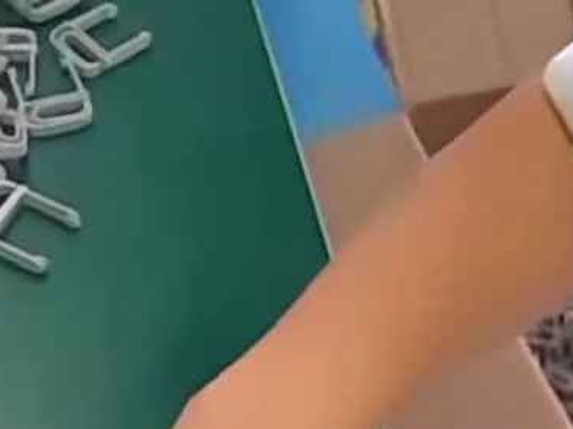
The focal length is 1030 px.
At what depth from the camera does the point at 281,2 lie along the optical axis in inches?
75.40

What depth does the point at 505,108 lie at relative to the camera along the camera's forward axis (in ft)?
1.473

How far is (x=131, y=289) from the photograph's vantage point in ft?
1.792

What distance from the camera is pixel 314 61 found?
1.873 m
